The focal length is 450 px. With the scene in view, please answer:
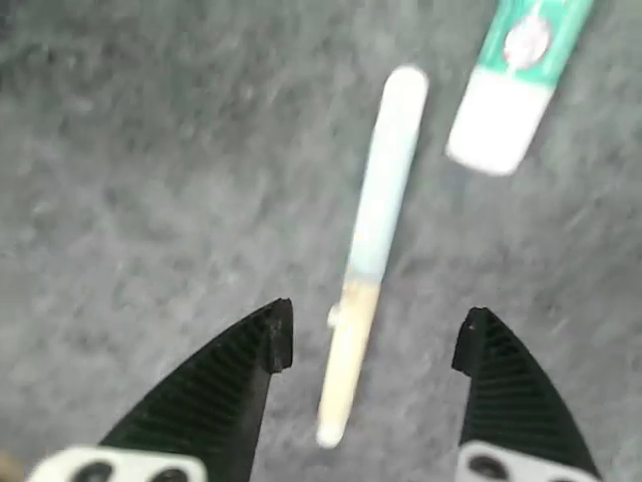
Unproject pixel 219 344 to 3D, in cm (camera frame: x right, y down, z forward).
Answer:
(-2.3, 2.6, 11.0)

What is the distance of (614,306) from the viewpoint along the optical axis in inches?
6.56

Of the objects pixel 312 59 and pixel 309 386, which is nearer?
pixel 312 59

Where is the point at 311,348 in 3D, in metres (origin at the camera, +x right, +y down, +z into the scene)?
(-0.002, 0.046, 0.186)

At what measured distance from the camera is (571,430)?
83 millimetres

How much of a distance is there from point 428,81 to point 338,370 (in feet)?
0.38

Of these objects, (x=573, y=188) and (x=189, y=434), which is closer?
(x=189, y=434)

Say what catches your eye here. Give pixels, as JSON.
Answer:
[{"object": "pen", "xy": [379, 230]}]

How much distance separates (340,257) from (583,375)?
0.11 meters

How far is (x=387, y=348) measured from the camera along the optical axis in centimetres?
18.2

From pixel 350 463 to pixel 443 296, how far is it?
0.329ft

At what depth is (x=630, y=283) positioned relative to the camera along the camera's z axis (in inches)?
6.36

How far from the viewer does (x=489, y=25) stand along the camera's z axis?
13.0cm

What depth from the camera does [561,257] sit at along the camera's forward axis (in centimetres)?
16.0

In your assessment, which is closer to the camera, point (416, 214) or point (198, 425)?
point (198, 425)

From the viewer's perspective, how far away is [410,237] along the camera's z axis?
0.16 metres

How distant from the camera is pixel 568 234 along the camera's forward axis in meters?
0.15

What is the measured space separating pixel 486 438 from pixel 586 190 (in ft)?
0.33
